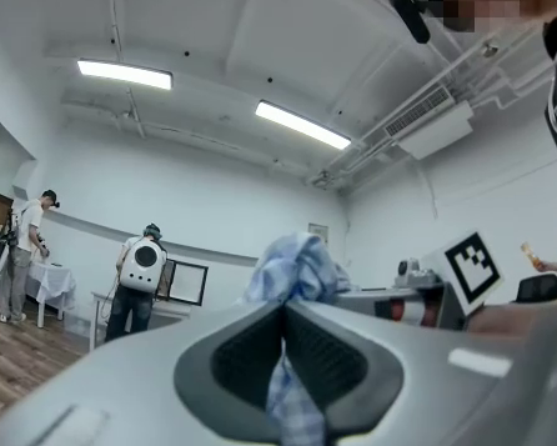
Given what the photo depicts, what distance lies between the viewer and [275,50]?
159.2 cm

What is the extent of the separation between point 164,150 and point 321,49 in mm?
2719

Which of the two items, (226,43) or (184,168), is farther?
(184,168)

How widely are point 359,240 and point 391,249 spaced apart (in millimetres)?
716

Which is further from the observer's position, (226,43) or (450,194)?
(450,194)

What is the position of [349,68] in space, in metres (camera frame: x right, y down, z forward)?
(0.826, -1.788, 1.695)

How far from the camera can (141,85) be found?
1.858 m

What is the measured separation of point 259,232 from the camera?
9.976 ft

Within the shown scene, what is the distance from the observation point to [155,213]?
8.182 feet

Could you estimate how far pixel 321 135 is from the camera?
6.725 ft

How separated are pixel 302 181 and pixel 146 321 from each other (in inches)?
127.09

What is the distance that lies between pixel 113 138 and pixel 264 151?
2.605m

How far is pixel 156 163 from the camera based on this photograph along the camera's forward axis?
2.605 metres

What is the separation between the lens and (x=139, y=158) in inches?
98.45

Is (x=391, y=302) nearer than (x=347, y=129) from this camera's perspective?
Yes

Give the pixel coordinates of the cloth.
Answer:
(292, 264)

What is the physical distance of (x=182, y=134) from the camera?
8.557ft

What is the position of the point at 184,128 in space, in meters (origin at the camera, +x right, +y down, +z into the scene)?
(-1.426, -1.412, 2.444)
